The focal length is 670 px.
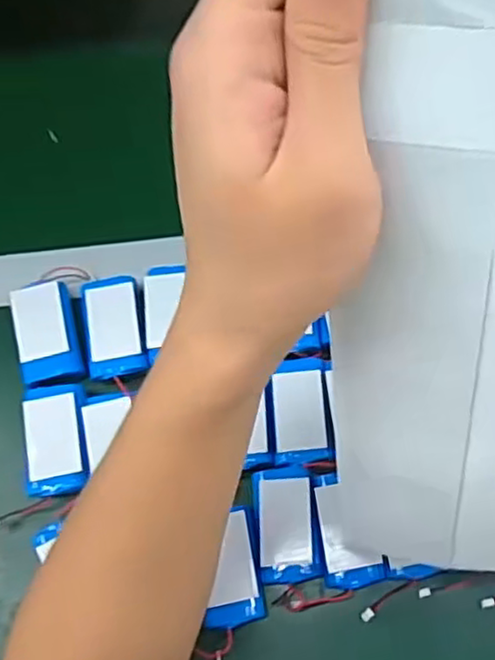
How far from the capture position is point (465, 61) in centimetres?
17.3

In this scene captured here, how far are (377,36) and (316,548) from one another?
0.286 metres

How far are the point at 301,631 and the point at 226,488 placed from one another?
15.2 cm

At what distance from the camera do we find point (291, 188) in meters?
0.180

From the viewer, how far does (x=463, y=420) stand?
246 mm

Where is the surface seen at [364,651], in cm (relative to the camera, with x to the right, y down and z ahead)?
(6.8, 18.8, 36.6)

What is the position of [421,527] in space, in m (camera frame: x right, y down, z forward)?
(0.081, 0.092, 0.294)

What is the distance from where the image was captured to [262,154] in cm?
18.0

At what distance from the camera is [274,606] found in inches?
15.05

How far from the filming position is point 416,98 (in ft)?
0.583

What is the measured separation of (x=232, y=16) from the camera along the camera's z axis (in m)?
0.173

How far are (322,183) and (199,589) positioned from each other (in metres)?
0.203

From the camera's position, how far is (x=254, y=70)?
17.6cm

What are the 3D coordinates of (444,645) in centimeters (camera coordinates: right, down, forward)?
(11.5, 18.6, 36.2)

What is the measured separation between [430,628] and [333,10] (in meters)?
0.331

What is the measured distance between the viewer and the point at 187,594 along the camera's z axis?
29.2 cm
